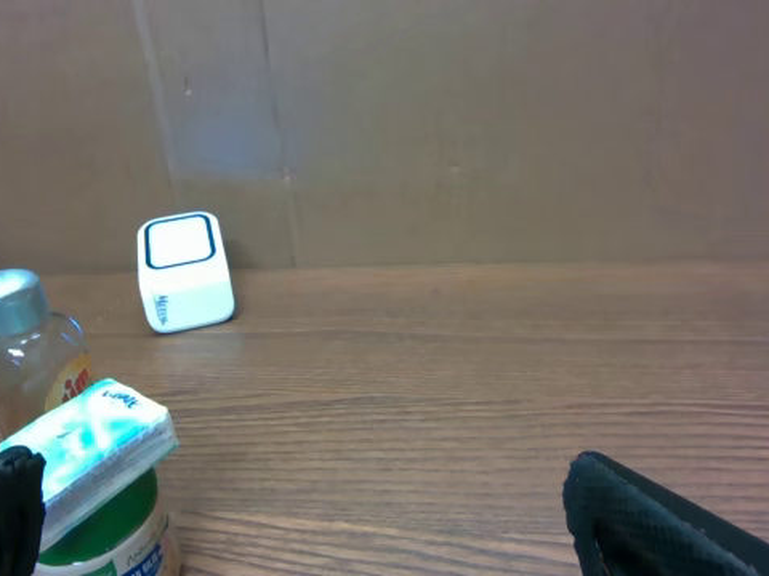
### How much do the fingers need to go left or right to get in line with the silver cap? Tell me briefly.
Looks like 15.3 cm left.

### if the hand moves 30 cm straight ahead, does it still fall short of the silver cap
No

